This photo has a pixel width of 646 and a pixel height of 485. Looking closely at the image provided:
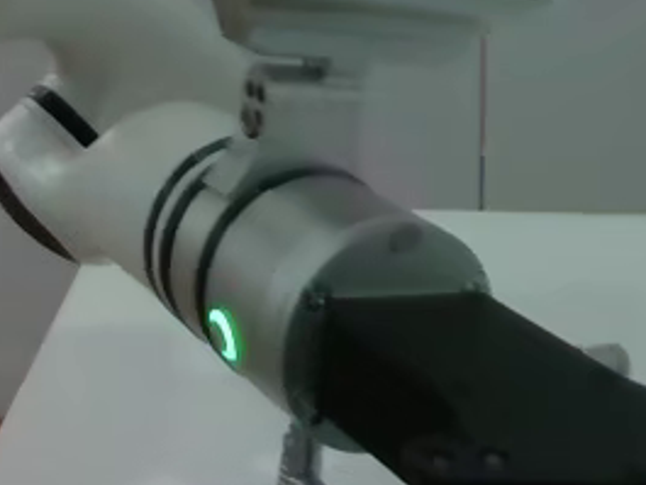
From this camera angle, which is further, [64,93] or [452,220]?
[452,220]

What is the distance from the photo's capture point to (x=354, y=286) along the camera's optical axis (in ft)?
1.143

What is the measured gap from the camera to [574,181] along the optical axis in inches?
61.38

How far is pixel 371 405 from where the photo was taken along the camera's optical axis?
1.043 ft

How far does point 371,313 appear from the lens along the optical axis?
0.337m

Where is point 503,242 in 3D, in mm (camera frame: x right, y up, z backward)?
(88, 0, -713)

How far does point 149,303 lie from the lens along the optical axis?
2.177 feet

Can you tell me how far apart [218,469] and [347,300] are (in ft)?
0.733

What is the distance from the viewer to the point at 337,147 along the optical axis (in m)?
0.389

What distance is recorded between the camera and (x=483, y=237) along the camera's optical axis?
0.718m

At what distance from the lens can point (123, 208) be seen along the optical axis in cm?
41.4

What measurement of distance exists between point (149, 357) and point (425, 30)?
0.944 feet

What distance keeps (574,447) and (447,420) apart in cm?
2.8

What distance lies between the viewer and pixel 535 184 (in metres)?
1.568

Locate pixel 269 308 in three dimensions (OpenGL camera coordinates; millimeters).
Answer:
(-13, -16, -351)

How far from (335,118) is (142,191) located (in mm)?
61

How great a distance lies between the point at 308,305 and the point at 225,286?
3.4cm

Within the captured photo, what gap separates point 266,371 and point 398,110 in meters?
1.221

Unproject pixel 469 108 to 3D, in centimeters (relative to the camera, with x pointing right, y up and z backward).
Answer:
(15.4, 14.1, -154.3)
